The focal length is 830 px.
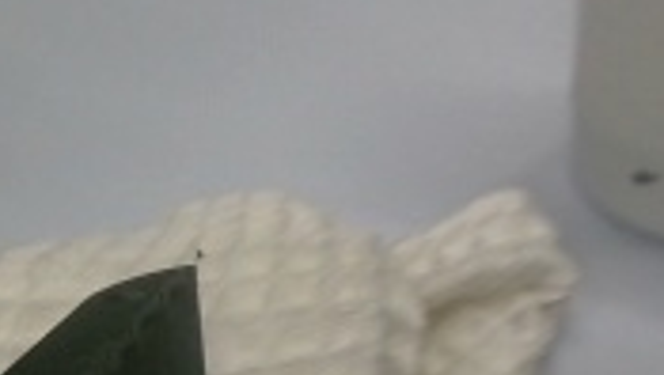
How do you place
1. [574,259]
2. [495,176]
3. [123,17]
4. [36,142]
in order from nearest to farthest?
[574,259] < [495,176] < [36,142] < [123,17]

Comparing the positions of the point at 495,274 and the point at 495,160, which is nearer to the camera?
the point at 495,274

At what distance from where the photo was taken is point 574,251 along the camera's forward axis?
0.228 m

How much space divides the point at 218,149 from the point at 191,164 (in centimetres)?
1.2

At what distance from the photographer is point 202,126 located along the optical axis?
1.030 ft

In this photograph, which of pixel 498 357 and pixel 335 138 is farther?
pixel 335 138

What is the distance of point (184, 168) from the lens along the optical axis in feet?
0.961

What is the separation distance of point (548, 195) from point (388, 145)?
0.199 feet

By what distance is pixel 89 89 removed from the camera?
349 mm

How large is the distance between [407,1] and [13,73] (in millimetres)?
168

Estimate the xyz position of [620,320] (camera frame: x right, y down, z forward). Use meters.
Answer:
(0.075, 0.034, 0.205)

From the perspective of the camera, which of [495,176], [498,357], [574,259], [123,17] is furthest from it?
[123,17]

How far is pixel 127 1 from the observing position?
0.413m

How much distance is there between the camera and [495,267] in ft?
0.704

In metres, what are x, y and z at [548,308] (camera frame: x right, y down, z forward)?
(0.057, 0.032, 0.209)

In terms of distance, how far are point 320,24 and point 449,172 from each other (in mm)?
125

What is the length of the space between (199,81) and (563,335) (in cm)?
19.2

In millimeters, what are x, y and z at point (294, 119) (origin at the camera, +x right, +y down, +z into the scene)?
(-13, -24, 308)

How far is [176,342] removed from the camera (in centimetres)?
9.1

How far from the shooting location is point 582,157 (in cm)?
24.2

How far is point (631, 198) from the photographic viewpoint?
0.736 feet

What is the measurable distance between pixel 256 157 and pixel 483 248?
102 mm

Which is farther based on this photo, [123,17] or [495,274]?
[123,17]
